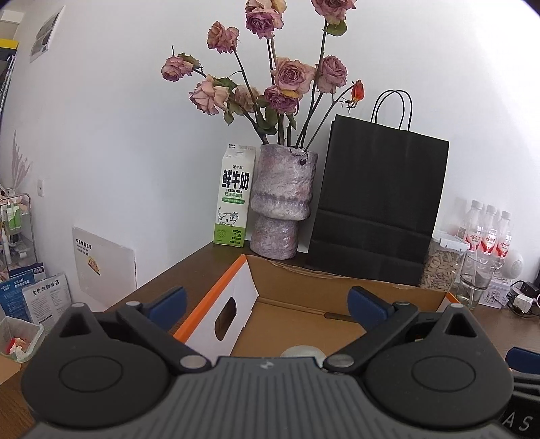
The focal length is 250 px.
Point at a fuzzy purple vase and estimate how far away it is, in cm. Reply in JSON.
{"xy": [282, 192], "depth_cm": 49.4}
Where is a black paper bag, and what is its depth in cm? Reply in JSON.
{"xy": [381, 191], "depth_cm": 46.1}
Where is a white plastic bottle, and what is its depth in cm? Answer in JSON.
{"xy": [471, 229], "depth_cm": 46.7}
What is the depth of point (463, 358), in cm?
4.7
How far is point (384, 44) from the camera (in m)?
0.46
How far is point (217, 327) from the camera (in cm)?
23.6
